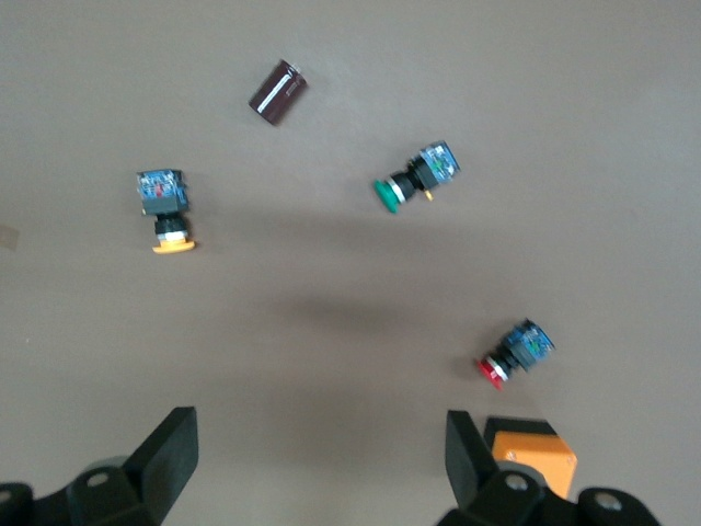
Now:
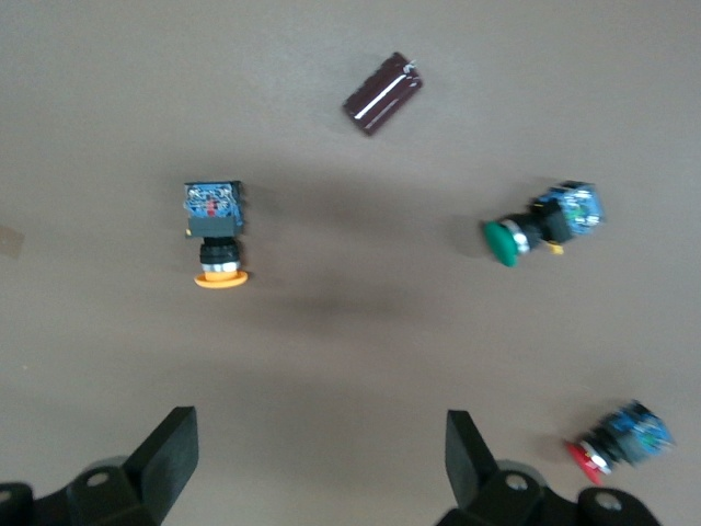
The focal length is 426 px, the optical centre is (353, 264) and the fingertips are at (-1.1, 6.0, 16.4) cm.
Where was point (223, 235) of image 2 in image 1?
[170, 211]
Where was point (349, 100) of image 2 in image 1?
[253, 99]
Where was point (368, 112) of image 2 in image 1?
[267, 106]
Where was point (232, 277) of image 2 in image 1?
[182, 243]
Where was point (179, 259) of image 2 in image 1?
[140, 235]
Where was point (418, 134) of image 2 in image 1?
[312, 120]
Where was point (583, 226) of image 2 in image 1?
[444, 175]
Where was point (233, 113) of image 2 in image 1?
[170, 118]
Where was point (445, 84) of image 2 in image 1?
[326, 80]
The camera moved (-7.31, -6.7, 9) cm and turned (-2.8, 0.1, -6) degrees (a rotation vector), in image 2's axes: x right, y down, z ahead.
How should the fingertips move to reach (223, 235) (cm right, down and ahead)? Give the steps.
Match in image 1: (170, 211)
Lens distortion: small
Without the rotation = (170, 211) rotated by (2.8, -0.1, 6) degrees = (175, 171)
Parallax in y = 171 − 235 = -64 px
Pixels from centre = 171 − 264 = -93 px
Depth = (focal length × move down − pixels from centre × move ahead) ÷ parallax = (426 × (-6.7) − (-93) × 9) ÷ (-64) = (-2854.2 − (-837)) ÷ (-64) = -2017.2 ÷ (-64) = 31.5 cm
Right of the camera = (x − centre x) × depth ÷ focal length = (223 − 353) × 31.5 ÷ 426 = -9.6 cm
Down from the camera = (y − centre y) × depth ÷ focal length = (235 − 264) × 31.5 ÷ 426 = -2.1 cm
Offset = (right, down, depth) − fingertips = (-9.6, -2.1, 31.5) − (-1.1, 6.0, 16.4) = (-8.5, -8.1, 15.1) cm
Would closing now pinch that exact spot? no
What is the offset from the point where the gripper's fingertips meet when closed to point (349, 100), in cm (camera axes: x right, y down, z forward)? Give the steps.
Match in image 1: (253, 99)
Lens distortion: small
Without the rotation = (253, 99) rotated by (2.8, -0.1, 6) degrees = (269, 65)
Parallax in x = 269 − 349 = -80 px
Pixels from centre = 269 − 353 = -84 px
Depth = (focal length × move right − pixels from centre × move ahead) ÷ parallax = (426 × (-7.31) − (-84) × 9) ÷ (-80) = (-3114.06 − (-756)) ÷ (-80) = -2358.06 ÷ (-80) = 29.5 cm
Right of the camera = (x − centre x) × depth ÷ focal length = (349 − 353) × 29.5 ÷ 426 = -0.3 cm
Down from the camera = (y − centre y) × depth ÷ focal length = (100 − 264) × 29.5 ÷ 426 = -11.4 cm
Offset = (right, down, depth) − fingertips = (-0.3, -11.4, 29.5) − (-1.1, 6.0, 16.4) = (0.8, -17.4, 13.1) cm
Would closing now pinch that exact spot? no
